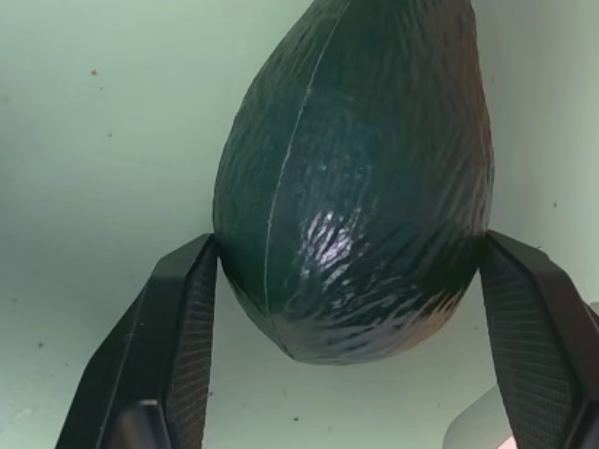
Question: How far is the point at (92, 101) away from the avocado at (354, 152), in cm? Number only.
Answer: 6.9

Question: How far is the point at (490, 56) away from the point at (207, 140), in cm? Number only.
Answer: 7.6

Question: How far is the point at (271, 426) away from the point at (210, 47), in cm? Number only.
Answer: 10.0

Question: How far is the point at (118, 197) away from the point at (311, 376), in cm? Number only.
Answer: 7.0

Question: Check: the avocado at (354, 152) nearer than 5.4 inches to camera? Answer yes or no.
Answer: Yes.

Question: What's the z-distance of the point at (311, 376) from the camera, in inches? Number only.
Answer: 6.2

